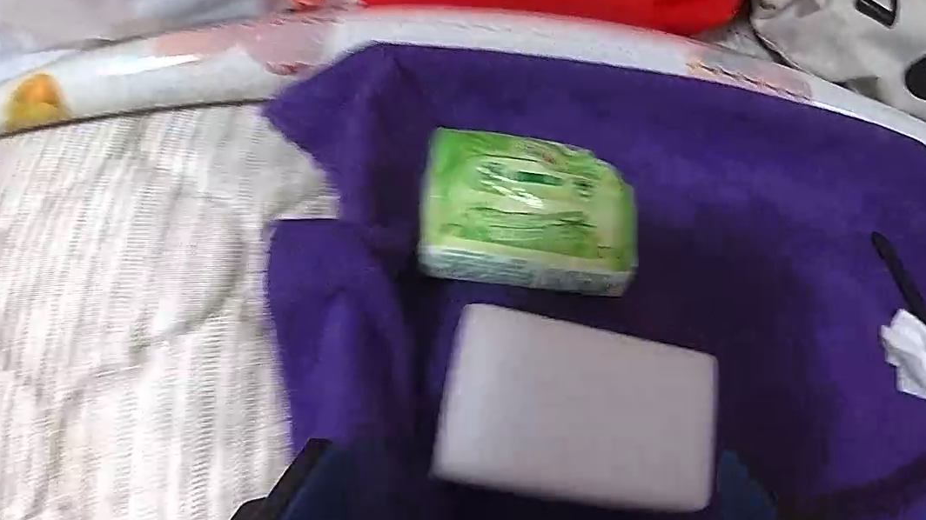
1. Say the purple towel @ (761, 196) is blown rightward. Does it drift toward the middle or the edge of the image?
the edge
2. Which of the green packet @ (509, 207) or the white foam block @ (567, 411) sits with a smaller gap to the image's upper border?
the green packet
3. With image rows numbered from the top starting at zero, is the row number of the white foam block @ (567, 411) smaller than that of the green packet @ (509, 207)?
no
